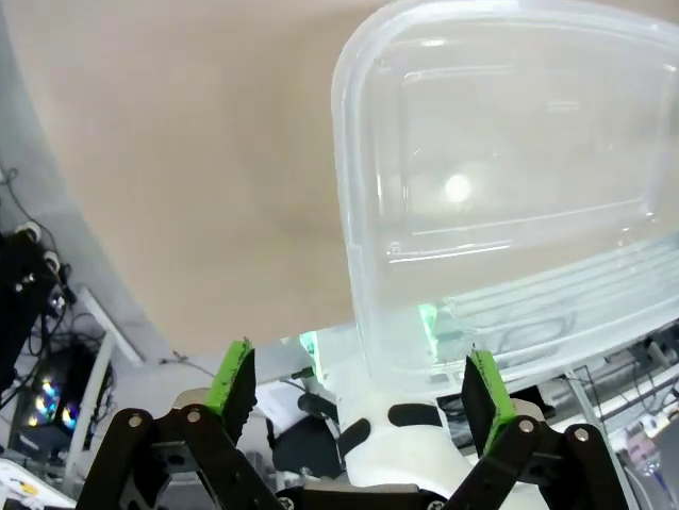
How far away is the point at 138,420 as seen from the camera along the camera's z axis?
9.1cm

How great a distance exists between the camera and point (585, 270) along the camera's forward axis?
31.3 cm

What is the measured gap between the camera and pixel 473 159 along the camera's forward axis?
24.1 cm

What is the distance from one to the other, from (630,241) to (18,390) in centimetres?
250.6

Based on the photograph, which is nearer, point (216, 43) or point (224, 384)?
point (224, 384)

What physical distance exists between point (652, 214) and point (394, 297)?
10.79 inches

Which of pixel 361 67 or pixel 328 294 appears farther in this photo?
pixel 328 294

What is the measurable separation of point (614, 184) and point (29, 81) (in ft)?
1.449

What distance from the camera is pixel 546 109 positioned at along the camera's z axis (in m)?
0.222

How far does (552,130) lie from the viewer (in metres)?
0.232

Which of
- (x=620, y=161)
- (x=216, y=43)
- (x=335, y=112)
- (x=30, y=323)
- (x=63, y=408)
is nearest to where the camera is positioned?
(x=216, y=43)

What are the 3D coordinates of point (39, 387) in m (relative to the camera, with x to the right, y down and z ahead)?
(-1.578, 0.688, 1.505)

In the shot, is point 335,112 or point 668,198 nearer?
point 335,112

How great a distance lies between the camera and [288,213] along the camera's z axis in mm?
251

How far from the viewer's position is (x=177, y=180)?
22.7 centimetres

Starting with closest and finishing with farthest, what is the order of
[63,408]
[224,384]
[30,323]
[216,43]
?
1. [224,384]
2. [216,43]
3. [30,323]
4. [63,408]

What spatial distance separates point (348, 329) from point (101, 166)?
1.033ft

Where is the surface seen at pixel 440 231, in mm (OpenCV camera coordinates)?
(73, -17, 273)

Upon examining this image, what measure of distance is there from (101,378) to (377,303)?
1.569 meters

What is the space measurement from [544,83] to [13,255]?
167.6 centimetres

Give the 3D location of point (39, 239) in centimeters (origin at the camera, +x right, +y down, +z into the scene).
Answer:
(-123.9, -7.1, 125.7)

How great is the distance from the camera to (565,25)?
0.615 ft

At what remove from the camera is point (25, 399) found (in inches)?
58.01
